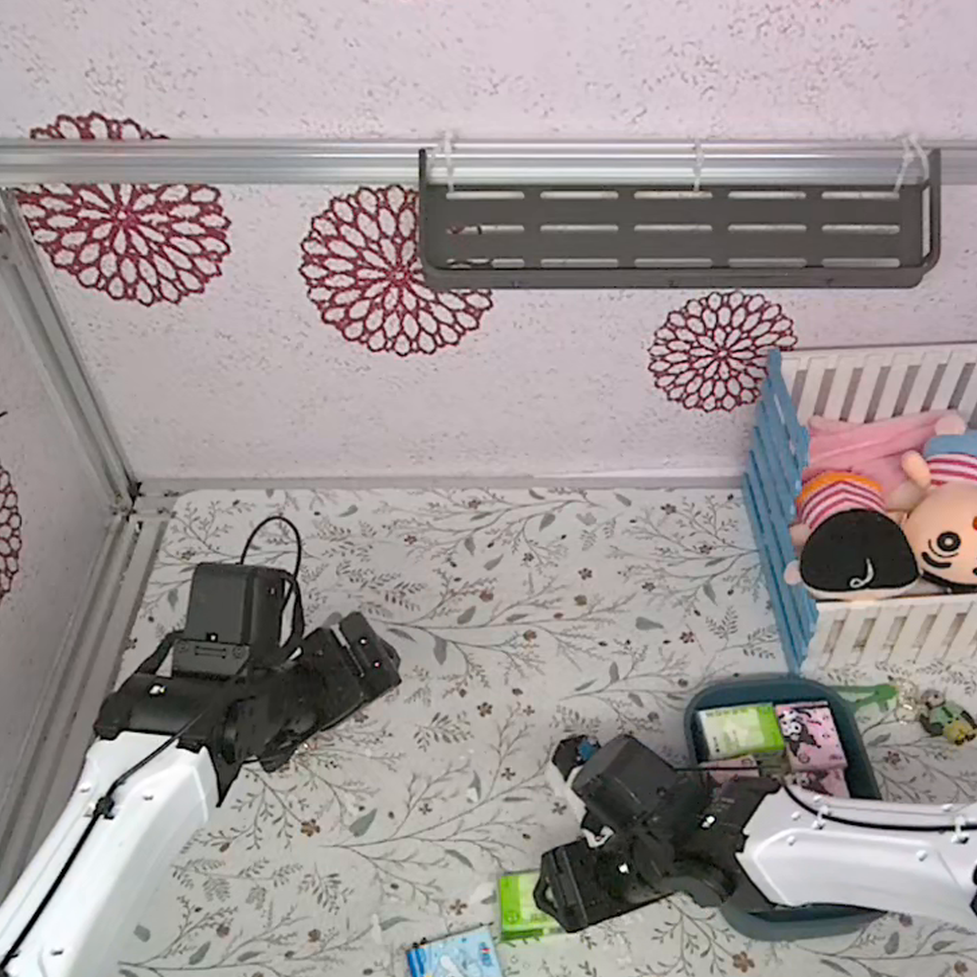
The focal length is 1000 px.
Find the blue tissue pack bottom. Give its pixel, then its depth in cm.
(445, 970), 84.0 cm
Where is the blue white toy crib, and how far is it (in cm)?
(804, 383), 109.9 cm
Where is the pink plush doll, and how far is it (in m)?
(847, 539), 1.031 m
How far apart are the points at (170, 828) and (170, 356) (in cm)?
75.0
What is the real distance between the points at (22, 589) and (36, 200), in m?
0.396
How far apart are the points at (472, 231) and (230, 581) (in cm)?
54.7
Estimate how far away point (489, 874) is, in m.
0.921
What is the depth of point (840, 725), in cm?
95.9
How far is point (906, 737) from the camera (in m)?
1.016
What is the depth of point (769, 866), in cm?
62.6
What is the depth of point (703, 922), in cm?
89.5
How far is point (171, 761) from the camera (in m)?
0.545
